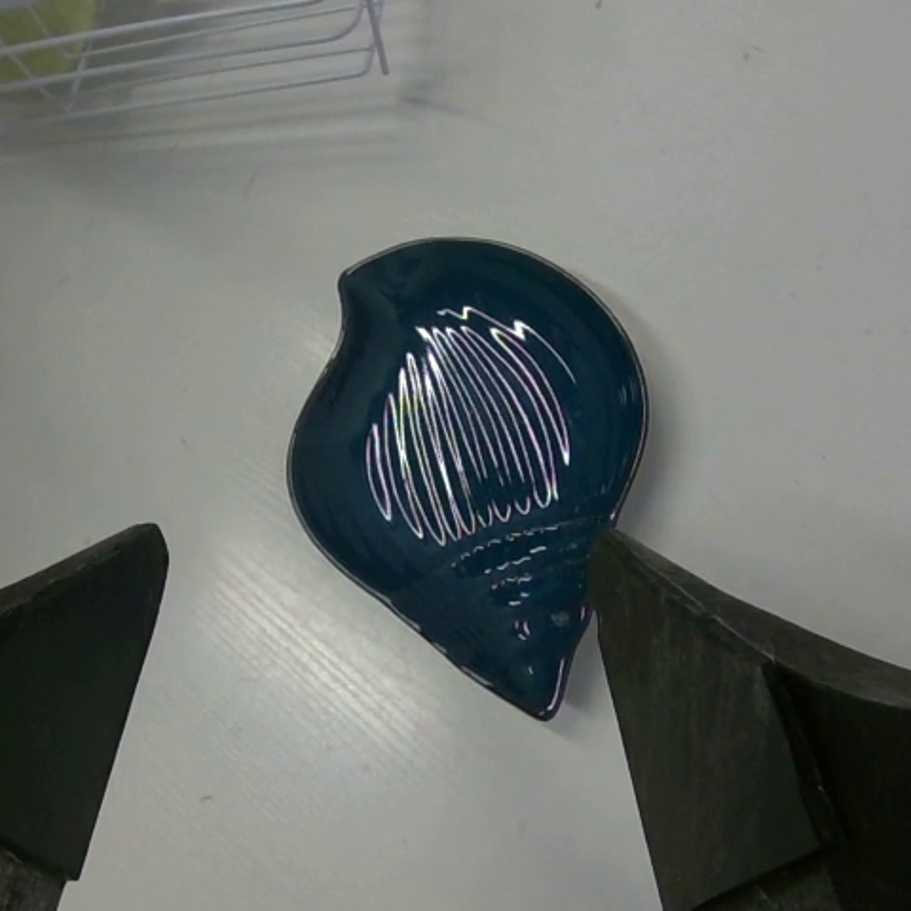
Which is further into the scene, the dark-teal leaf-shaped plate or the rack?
The rack.
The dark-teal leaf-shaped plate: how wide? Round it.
15 cm.
